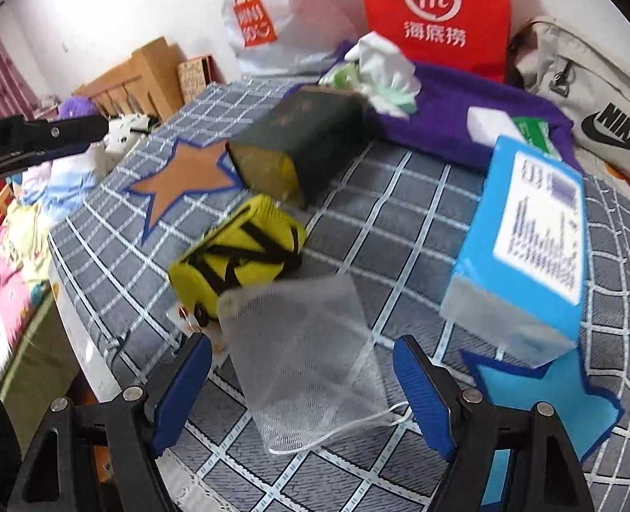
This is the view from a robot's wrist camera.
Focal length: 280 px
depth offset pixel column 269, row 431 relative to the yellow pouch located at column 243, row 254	-57 mm
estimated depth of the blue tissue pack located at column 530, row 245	126 mm
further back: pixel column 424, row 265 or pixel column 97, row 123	pixel column 424, row 265
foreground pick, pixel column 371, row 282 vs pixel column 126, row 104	pixel column 371, row 282
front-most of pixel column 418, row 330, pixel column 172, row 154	pixel column 418, row 330
